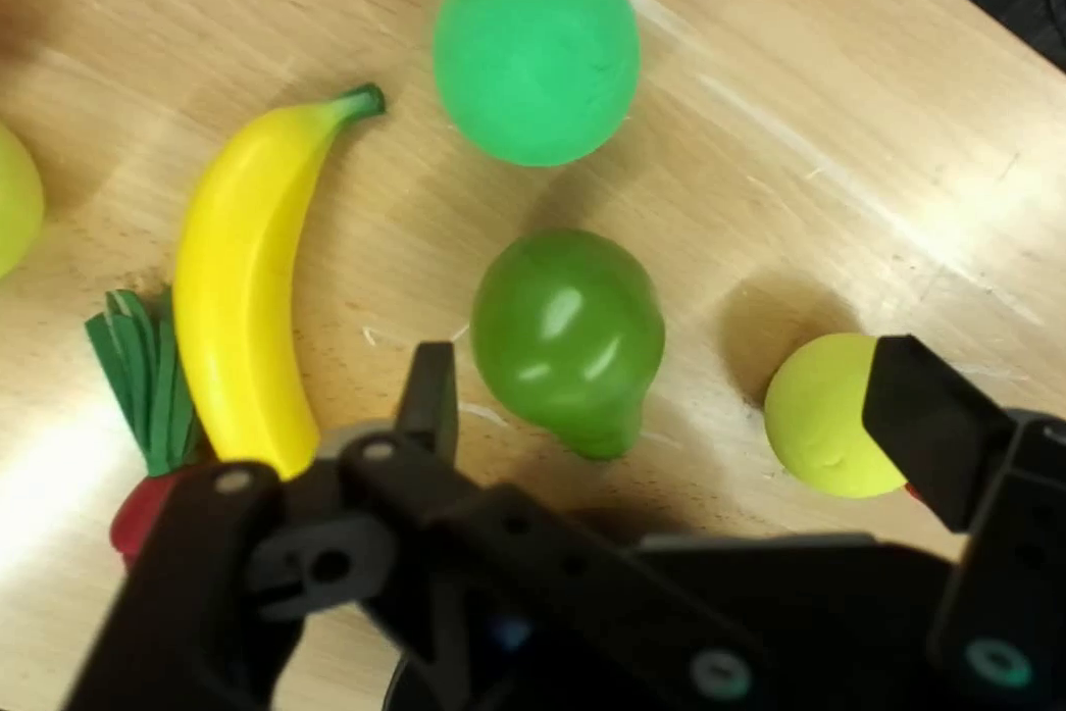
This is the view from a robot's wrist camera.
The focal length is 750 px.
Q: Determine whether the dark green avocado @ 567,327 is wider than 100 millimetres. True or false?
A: False
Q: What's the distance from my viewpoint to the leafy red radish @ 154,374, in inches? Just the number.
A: 10.5
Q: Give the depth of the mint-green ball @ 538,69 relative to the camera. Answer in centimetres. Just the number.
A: 20.9
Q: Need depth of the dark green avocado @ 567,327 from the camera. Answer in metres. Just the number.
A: 0.223
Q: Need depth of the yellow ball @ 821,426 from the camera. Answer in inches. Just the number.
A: 10.0
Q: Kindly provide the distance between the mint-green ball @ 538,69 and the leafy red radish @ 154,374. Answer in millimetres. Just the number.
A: 173
